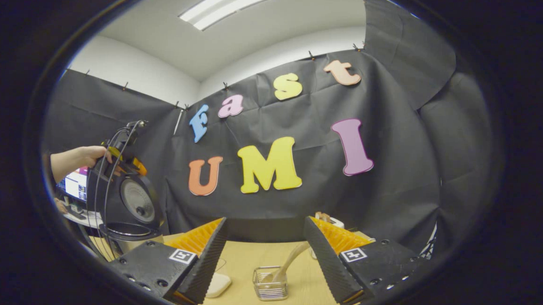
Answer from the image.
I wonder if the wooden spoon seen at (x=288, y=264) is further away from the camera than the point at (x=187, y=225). no
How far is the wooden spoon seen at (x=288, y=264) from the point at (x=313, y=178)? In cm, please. 48.9 cm
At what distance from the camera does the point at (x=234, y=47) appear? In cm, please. 210.1 cm
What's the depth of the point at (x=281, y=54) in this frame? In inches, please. 75.5 in
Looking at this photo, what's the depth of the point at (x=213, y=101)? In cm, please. 133.8 cm
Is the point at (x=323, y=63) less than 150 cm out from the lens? yes
